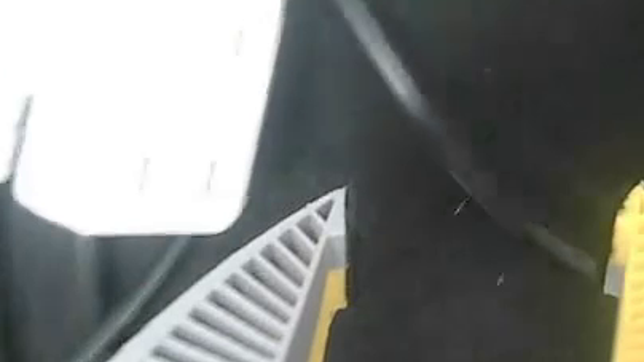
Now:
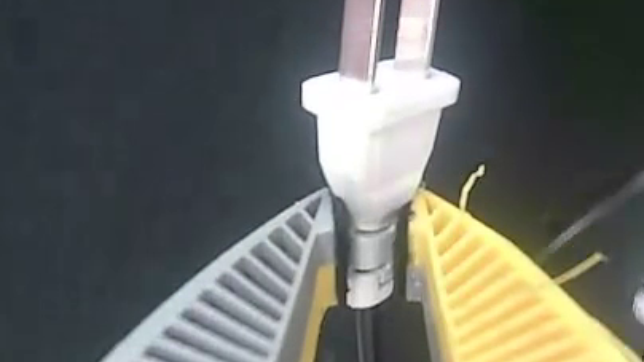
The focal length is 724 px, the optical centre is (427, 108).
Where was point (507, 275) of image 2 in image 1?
on the gripper
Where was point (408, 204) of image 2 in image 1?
moved
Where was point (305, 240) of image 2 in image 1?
on the gripper
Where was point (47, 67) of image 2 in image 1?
out of view
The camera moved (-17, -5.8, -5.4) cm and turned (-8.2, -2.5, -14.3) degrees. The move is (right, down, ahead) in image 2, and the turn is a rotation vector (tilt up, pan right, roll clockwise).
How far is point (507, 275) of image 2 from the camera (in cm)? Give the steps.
In image 1: it moves with the camera, so can't triangulate
Depth ≈ 10.7 cm
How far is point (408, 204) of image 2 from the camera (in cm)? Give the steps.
In image 1: it moved, so can't triangulate
Depth ≈ 13.1 cm
